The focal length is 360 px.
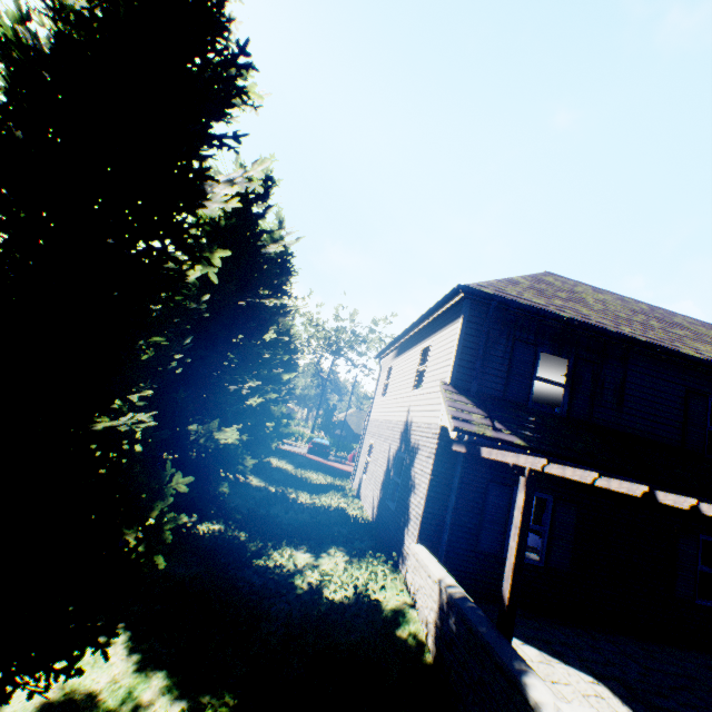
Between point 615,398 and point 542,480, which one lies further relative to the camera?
point 615,398

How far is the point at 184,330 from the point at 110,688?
23.0ft

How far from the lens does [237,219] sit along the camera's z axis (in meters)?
10.4

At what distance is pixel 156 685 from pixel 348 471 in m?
17.8

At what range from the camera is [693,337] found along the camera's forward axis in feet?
38.7

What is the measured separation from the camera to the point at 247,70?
16.4ft

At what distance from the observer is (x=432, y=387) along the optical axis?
976cm

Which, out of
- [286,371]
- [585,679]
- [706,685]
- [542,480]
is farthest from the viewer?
[286,371]

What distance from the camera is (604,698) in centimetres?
539

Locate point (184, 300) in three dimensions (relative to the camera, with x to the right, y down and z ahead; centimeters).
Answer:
(-259, -83, 536)

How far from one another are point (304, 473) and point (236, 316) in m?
12.5

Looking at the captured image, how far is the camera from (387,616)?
22.0ft

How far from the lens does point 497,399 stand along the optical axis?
8.67m

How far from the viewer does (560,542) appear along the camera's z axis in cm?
835

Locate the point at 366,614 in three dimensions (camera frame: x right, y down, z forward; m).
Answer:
(0.20, 4.89, 6.73)

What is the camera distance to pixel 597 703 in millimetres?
5211

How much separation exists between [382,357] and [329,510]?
8.44m

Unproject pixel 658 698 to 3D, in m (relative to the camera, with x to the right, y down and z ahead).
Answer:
(4.91, 5.56, 5.79)

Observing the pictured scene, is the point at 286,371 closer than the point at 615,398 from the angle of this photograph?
No

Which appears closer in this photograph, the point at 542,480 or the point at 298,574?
the point at 542,480

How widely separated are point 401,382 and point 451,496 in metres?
5.84

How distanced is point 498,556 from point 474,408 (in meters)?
3.44

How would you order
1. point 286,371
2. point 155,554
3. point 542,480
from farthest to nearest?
1. point 286,371
2. point 542,480
3. point 155,554
